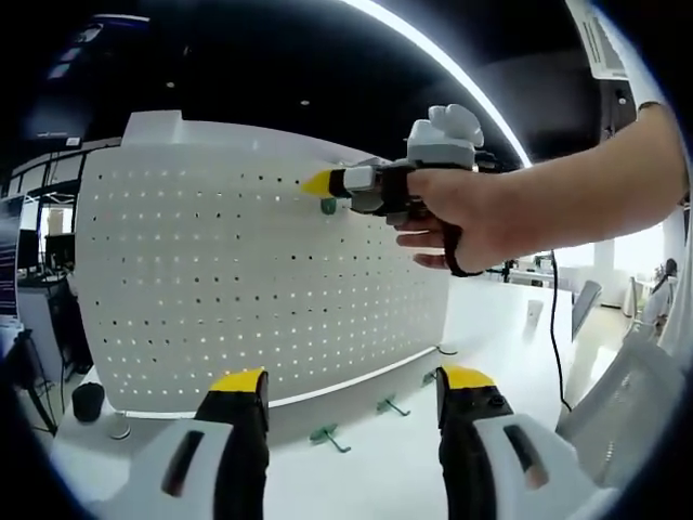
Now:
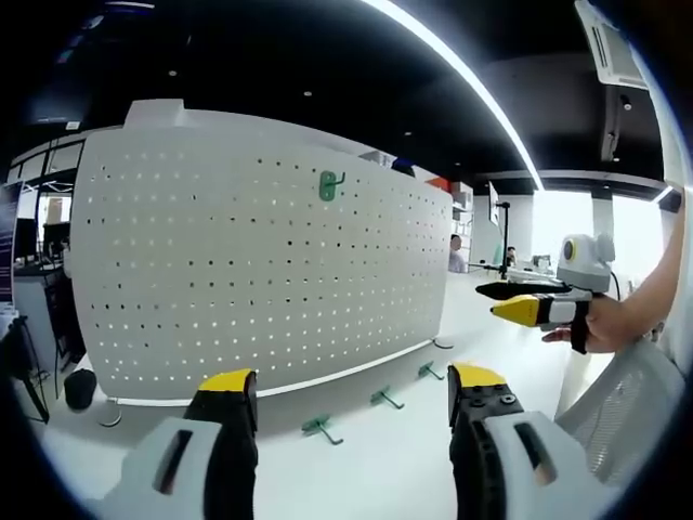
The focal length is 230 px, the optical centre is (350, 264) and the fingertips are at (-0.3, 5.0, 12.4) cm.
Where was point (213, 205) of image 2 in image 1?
[217, 222]
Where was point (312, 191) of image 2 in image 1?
[314, 205]
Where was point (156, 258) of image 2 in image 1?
[162, 275]
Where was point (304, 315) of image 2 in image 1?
[310, 327]
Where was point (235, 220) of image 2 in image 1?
[239, 237]
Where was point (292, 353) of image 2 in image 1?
[299, 365]
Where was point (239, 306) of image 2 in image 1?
[246, 320]
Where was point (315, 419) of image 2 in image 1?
[323, 428]
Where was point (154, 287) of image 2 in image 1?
[161, 304]
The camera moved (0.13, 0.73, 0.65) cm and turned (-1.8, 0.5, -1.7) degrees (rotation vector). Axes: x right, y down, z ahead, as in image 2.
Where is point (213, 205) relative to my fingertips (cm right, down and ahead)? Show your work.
Match in image 1: (217, 222)
Lens distortion: too large to triangulate
Estimated depth ~ 22.9 cm
Right of the camera ~ -16.0 cm
Down from the camera ~ -7.0 cm
From the fingertips = (right, down, depth) - fingertips = (-16.0, -7.0, 22.9) - (-0.3, 5.0, 12.4) = (-15.7, -12.0, 10.5) cm
If I closed now, would that point be between the fingertips? no
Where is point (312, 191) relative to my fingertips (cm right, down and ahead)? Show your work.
Match in image 1: (314, 205)
Lens distortion: small
Without the rotation = (314, 205) rotated by (1.8, -0.5, 1.7) degrees = (314, 196)
Parallax in y = 196 - 191 = 5 px, too small to triangulate
Estimated depth ~ 30.1 cm
Right of the camera ~ -5.2 cm
Down from the camera ~ -10.1 cm
From the fingertips = (right, down, depth) - fingertips = (-5.2, -10.1, 30.1) - (-0.3, 5.0, 12.4) = (-4.9, -15.1, 17.7) cm
If I closed now, would that point be between the fingertips? no
